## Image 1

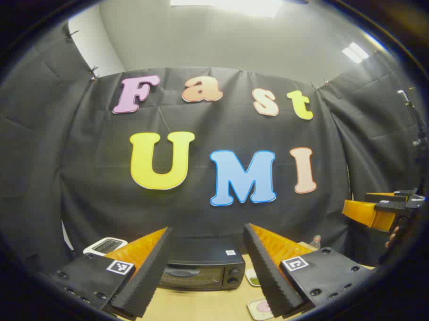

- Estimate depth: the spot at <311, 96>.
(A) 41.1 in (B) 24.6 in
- A
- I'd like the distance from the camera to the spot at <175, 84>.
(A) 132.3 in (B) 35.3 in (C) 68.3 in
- B
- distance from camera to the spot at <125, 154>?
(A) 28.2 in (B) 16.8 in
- A
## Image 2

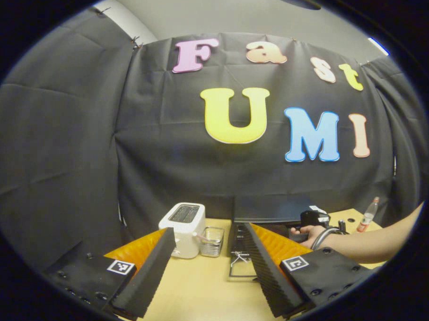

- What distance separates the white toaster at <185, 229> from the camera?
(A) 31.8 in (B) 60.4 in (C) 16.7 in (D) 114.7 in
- C
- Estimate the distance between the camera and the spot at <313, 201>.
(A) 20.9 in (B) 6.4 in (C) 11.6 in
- A
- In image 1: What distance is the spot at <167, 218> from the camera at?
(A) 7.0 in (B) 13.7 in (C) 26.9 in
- C
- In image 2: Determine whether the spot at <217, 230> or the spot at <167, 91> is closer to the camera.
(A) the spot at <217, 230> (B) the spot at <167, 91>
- A
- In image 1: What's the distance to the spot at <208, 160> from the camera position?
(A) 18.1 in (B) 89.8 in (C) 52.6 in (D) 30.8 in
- D
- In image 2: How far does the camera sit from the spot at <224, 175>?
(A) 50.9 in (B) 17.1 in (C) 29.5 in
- C
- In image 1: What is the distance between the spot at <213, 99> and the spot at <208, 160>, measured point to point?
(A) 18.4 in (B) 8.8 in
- A
